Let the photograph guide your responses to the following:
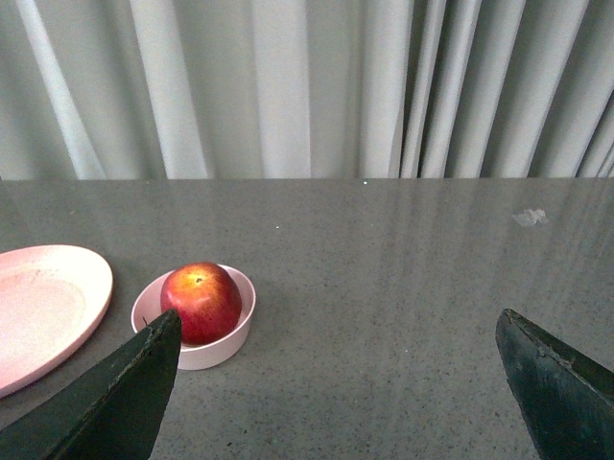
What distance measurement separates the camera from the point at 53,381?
13.79 inches

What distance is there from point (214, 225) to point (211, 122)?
0.22m

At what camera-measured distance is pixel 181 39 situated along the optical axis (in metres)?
0.59

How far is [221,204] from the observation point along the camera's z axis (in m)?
0.65

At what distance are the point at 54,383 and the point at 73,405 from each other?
35.9 cm

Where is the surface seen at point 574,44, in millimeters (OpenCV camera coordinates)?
(419, -299, 595)

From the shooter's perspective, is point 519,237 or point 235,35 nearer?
point 519,237

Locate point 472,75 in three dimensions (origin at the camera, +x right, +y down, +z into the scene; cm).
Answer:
(26.3, -25.5, 60.5)

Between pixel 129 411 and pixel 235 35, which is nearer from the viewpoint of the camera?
pixel 129 411

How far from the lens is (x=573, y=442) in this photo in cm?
7.5

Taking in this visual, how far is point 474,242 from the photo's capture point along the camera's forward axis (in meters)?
0.54

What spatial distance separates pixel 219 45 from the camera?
614 millimetres

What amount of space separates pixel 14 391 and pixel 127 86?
20.14 inches

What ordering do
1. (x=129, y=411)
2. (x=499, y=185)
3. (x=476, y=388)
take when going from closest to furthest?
(x=129, y=411) → (x=476, y=388) → (x=499, y=185)

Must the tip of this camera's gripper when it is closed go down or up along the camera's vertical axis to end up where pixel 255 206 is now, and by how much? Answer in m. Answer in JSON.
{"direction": "up", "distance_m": 0.069}

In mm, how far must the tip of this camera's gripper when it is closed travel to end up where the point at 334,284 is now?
371

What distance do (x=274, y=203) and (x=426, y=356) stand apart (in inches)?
14.33

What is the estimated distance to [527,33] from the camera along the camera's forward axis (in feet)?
1.90

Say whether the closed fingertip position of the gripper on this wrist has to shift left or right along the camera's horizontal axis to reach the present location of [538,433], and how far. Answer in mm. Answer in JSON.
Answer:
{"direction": "right", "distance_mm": 44}

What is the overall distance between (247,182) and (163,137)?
0.17 meters

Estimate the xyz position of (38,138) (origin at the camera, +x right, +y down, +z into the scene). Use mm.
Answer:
(-507, -182, 714)

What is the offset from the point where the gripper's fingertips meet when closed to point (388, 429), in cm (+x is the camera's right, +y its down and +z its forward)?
(5.9, 13.9, 21.3)

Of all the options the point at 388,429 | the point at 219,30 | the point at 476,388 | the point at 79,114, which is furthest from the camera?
the point at 79,114

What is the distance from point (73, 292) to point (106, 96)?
1.203 ft

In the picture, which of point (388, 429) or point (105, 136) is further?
point (105, 136)

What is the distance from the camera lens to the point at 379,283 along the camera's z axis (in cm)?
47.0

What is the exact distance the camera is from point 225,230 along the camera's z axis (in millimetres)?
573
